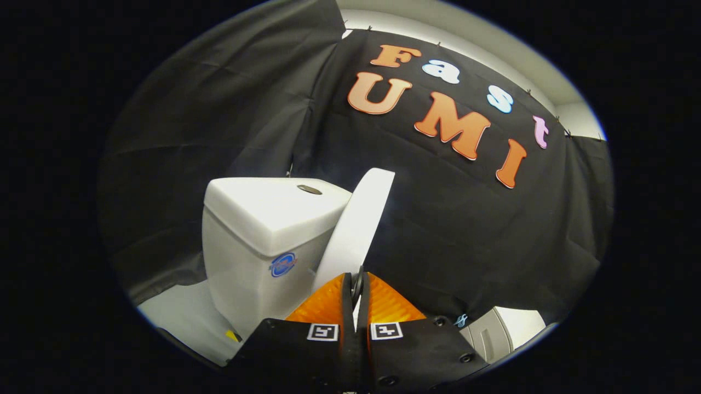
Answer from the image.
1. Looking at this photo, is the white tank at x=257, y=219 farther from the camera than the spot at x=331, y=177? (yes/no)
No.
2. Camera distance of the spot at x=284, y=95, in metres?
Roughly 0.834 metres.
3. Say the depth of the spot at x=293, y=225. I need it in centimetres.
Its depth is about 18.7 centimetres.
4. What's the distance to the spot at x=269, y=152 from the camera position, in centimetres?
It's about 100.2 centimetres away.
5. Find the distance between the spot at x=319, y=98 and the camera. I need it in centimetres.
Close to 106.0 centimetres.
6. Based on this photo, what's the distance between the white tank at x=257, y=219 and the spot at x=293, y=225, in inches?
About 1.7 inches, straight-line.
